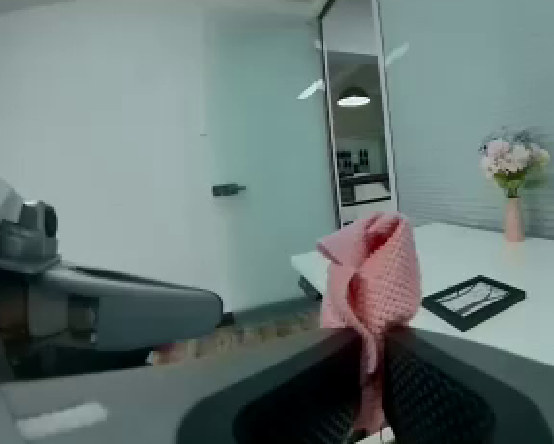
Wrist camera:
**Where along the depth axis is pixel [419, 35], counting from the camera in cm?**
96.2 cm

**please estimate depth for pixel [463, 156]
Measure in cm.**
86.7 cm

**Tell me which of pixel [369, 51] and pixel [417, 45] is more distant from the lens.**
pixel [369, 51]

**what is distance between pixel [157, 264] and pixel [291, 125]
Measure in cm.**
140.3 cm

**Find which of pixel [157, 264] and pixel [407, 289] lies farther from the camera.**
pixel [157, 264]

